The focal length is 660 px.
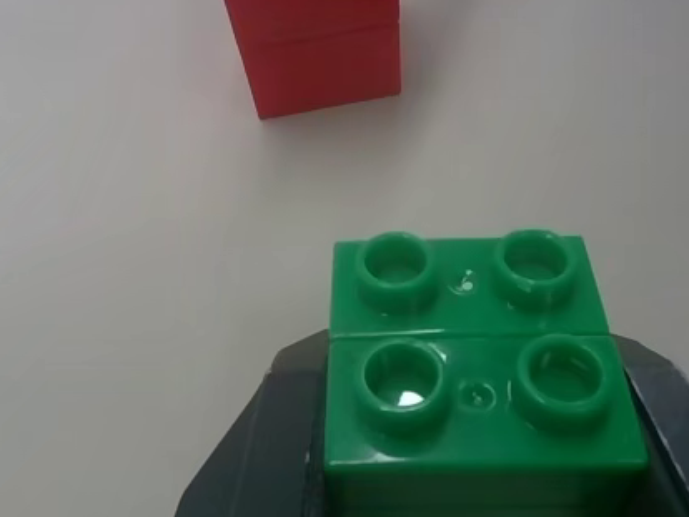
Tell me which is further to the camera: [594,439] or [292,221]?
[292,221]

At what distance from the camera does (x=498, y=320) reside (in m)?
0.08

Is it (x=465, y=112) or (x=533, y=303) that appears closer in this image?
(x=533, y=303)

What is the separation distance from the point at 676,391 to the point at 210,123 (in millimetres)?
109

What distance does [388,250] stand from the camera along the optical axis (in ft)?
0.27

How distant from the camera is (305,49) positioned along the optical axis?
0.14m

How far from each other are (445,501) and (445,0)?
0.416 feet

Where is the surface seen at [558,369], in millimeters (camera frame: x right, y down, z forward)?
(23, 12, 70)

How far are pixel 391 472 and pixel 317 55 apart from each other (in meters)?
0.10

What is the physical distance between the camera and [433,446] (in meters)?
0.07

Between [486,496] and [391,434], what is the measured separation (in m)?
0.01

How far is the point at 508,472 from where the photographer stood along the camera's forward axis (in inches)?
2.53

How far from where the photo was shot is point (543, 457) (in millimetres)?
64

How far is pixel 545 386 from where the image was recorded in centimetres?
7.0

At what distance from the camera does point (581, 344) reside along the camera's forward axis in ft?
0.23

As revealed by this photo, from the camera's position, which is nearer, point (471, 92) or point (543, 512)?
point (543, 512)

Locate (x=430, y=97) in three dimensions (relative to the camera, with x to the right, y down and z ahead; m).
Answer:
(0.019, -0.035, 0.144)
